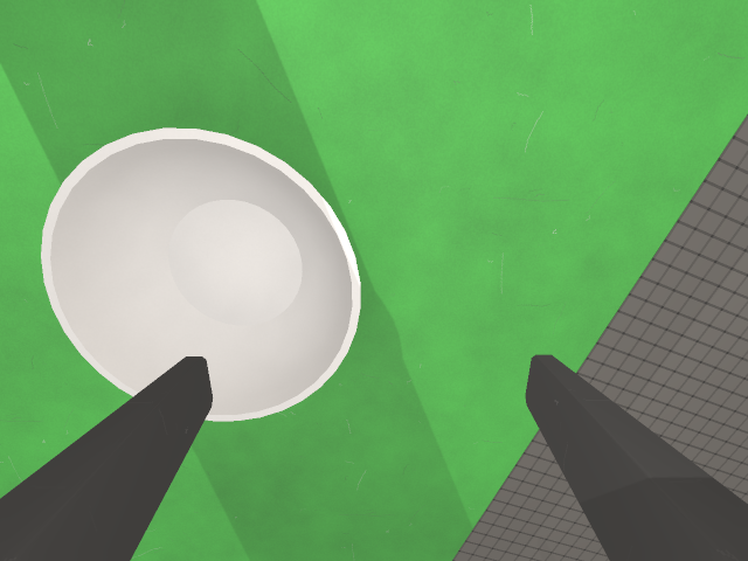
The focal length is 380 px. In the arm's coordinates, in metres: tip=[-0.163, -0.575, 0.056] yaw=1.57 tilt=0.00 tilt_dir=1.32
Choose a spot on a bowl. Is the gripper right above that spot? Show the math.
Bowl: at (201, 269)
Spot straight below the gripper: (368, 292)
Offset right in the image ≈ -0.073 m
Offset up in the image ≈ 0.012 m
Image right, in the arm's axes = (cos(yaw), sin(yaw)) = (cos(1.57), sin(1.57)) = (0.001, 1.000)
Image up, in the arm's axes = (-sin(yaw), cos(yaw)) = (-1.000, 0.001)
Move = offset right · image right + offset up · image up = -0.073 · (0.001, 1.000) + 0.012 · (-1.000, 0.001) = (-0.012, -0.073) m
New position = tip + move = (-0.163, -0.575) + (-0.012, -0.073) = (-0.175, -0.648) m
Distance to move = √((-0.012)² + (-0.073)²) = 0.074 m
Lined up (within 0.02 m)? 0.074 ≥ 0.02, so no
